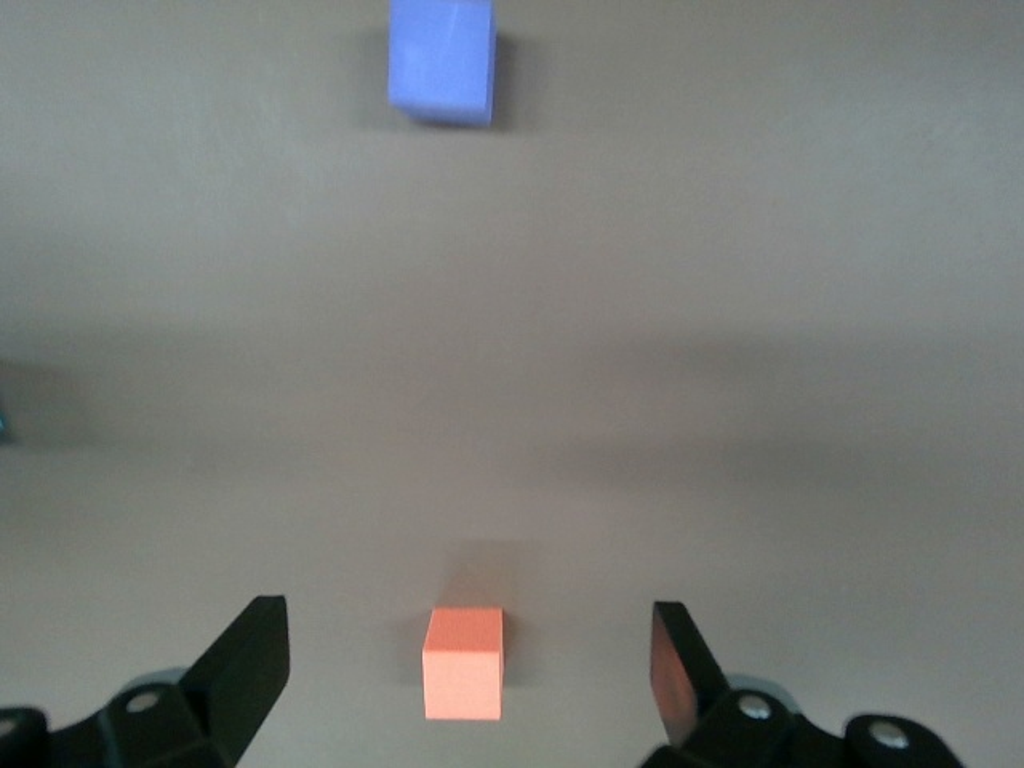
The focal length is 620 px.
Q1. In this gripper camera view, is the orange block located at 466,663 narrow enough to fit between fingers that open to 10 cm?
A1. yep

Q2. Camera directions only: what left/right, up/down and forward/back move takes the orange block located at 466,663 to the purple block located at 442,60? In centimeters, please.
A2. 0.5 cm left, then 40.9 cm up, then 11.7 cm back

